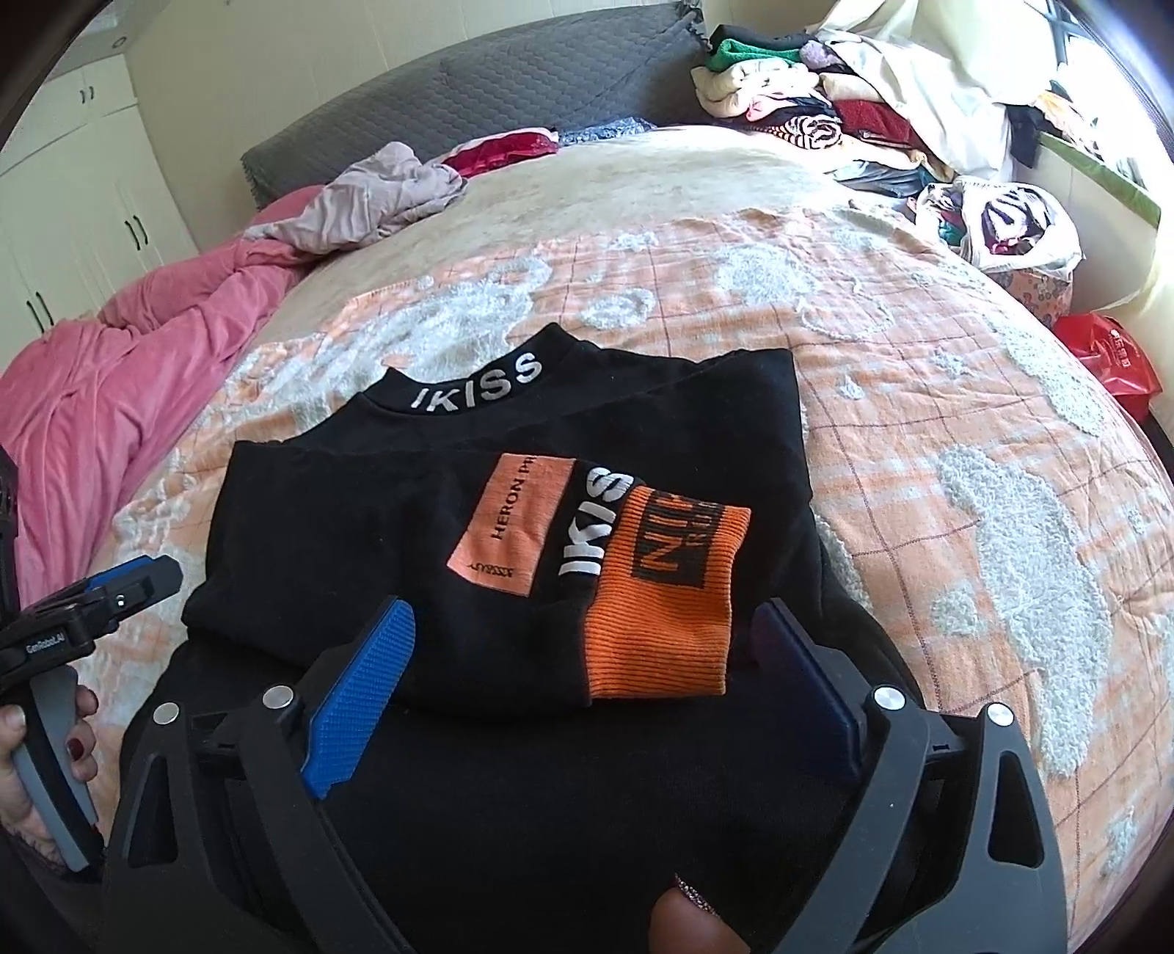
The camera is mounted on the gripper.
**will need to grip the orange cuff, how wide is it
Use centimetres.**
Around 5.2 cm.

